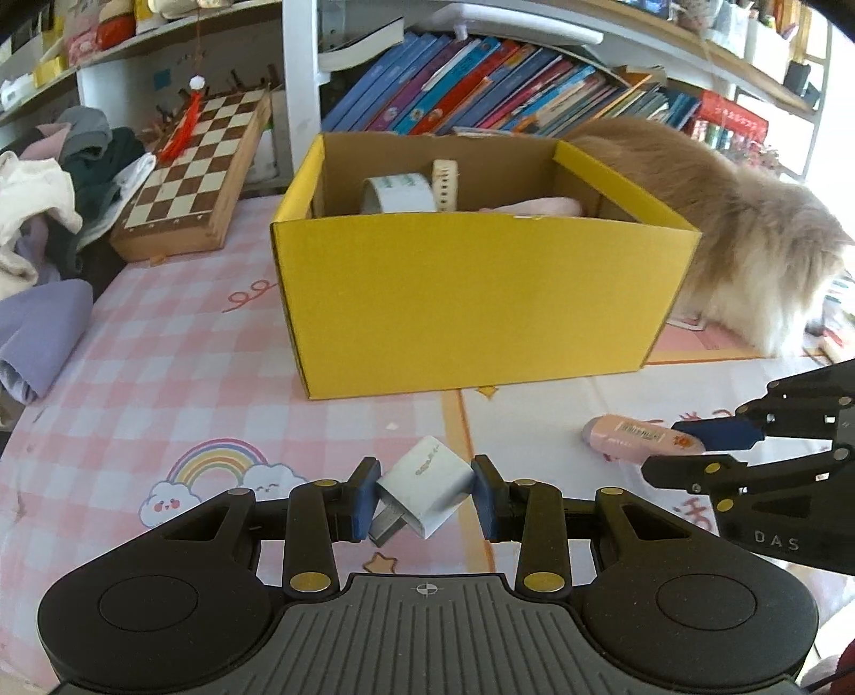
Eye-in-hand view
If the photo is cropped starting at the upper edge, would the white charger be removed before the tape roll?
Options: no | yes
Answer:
no
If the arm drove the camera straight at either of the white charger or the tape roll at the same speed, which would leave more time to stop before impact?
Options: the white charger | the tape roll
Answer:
the tape roll
